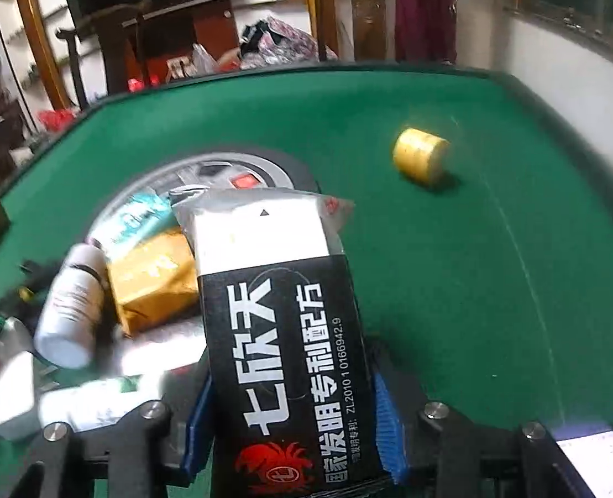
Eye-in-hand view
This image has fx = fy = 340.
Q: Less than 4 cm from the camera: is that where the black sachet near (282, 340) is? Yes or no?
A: no
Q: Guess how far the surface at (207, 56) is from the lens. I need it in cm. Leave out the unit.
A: 162
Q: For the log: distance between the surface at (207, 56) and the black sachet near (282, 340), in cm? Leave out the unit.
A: 196
